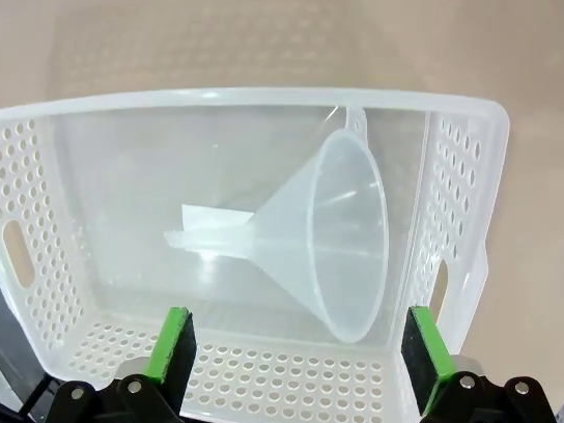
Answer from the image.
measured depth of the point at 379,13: 18 centimeters
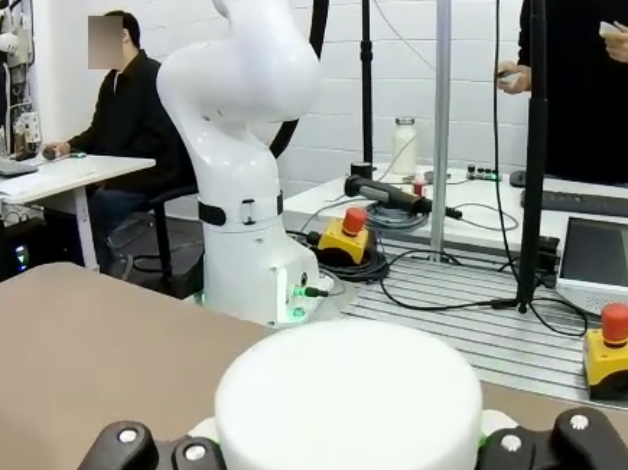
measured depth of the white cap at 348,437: 9 centimeters
